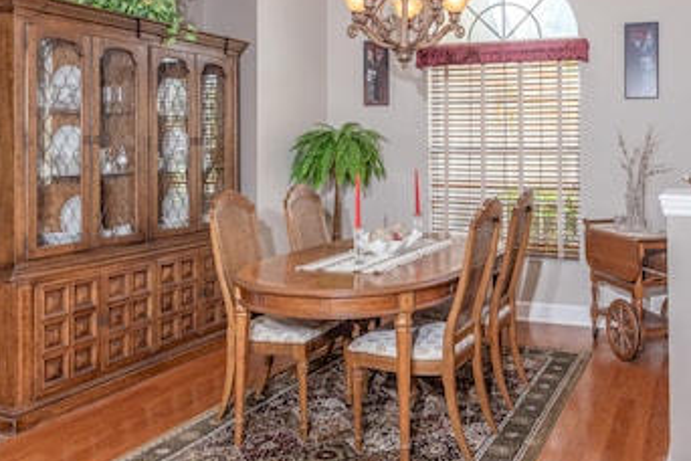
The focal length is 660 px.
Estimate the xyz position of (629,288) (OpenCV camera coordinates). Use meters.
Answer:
(1.69, 0.35, 3.78)

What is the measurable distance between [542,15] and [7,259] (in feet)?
12.1

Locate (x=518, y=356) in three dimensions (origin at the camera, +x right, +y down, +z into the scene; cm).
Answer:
(93, 67, 349)

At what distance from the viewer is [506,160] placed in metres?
4.86

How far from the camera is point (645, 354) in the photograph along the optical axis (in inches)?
155

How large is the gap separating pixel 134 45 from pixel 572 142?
9.65 ft

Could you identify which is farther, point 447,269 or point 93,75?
point 93,75

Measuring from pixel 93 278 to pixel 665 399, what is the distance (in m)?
2.94

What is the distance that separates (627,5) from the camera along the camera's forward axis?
14.0ft

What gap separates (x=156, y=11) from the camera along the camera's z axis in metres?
3.76

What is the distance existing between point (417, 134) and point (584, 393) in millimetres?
2473

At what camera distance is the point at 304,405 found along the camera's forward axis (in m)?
3.04

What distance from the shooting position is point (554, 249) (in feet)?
15.6

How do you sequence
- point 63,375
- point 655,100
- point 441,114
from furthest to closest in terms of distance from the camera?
point 441,114, point 655,100, point 63,375

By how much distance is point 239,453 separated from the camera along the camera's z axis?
2.96 metres

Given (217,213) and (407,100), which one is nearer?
(217,213)

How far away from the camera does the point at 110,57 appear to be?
365cm

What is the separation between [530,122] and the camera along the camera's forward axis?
471cm

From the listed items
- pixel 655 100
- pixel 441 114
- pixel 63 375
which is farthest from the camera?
pixel 441 114

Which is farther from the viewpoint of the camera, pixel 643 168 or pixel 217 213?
pixel 643 168

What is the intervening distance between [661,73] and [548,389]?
232cm

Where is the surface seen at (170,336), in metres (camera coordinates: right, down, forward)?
(-0.98, 0.60, 4.11)

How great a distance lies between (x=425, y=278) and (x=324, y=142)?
2412mm
